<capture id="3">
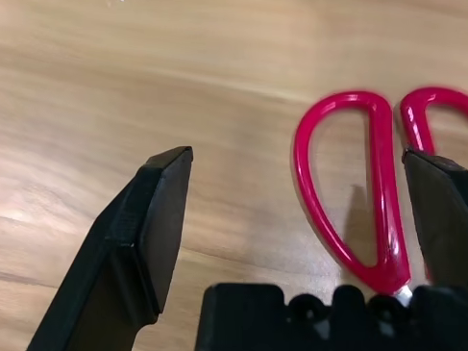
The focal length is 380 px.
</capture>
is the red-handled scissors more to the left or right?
right
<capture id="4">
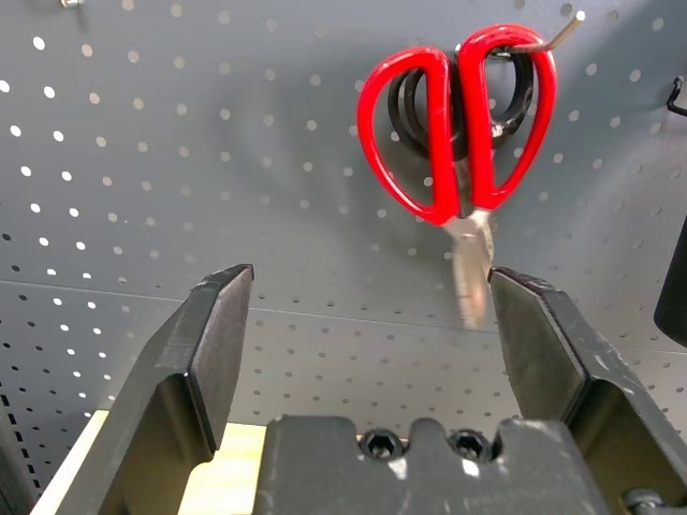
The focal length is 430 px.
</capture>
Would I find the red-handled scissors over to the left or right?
right
